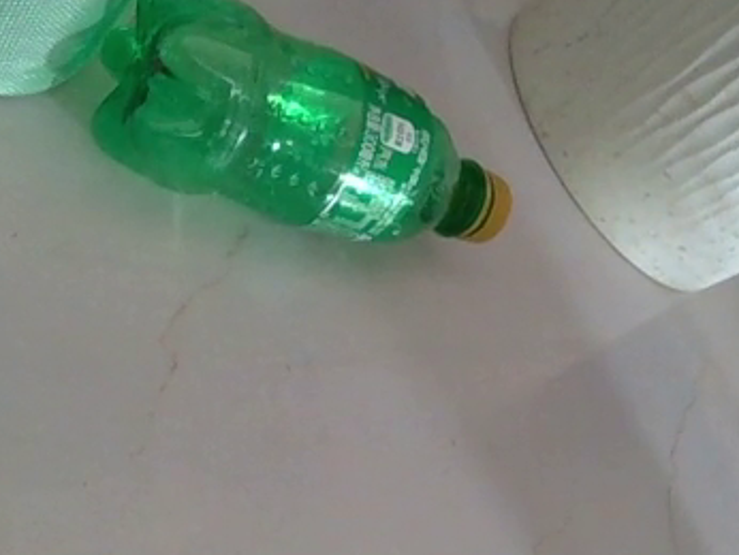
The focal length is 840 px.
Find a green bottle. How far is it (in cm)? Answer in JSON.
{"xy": [238, 109], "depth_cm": 24.5}
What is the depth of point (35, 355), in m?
0.223
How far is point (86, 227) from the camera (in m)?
0.250
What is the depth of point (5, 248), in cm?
22.9
